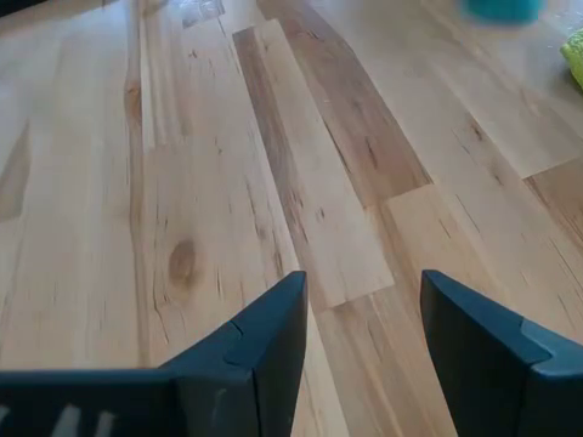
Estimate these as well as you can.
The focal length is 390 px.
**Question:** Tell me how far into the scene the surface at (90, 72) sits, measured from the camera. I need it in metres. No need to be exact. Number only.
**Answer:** 0.39

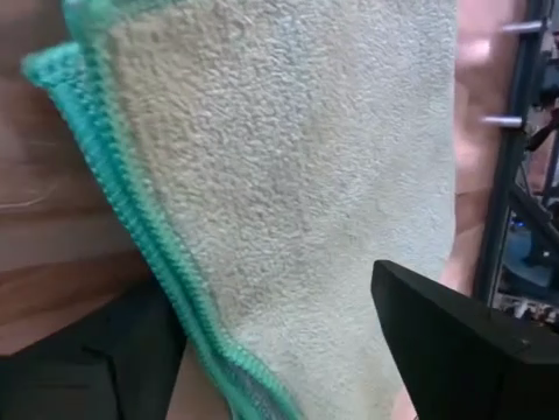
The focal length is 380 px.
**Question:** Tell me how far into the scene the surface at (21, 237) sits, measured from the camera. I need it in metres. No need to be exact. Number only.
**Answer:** 0.06

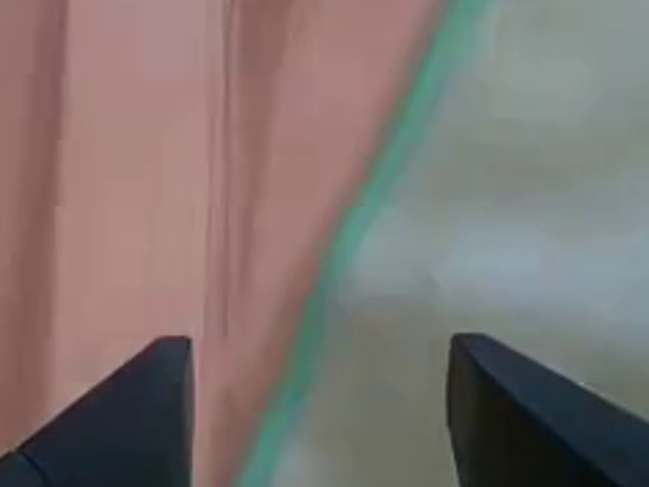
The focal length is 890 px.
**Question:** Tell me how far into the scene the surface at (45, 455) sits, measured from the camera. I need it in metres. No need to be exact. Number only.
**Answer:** 0.07

